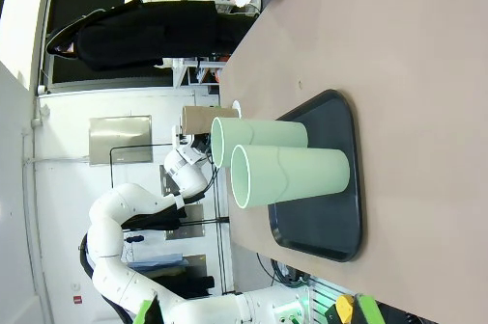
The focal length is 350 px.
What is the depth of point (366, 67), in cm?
42.8
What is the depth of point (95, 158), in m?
3.959
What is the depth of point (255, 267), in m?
3.650
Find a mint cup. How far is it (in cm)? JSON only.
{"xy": [269, 174], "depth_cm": 44.5}
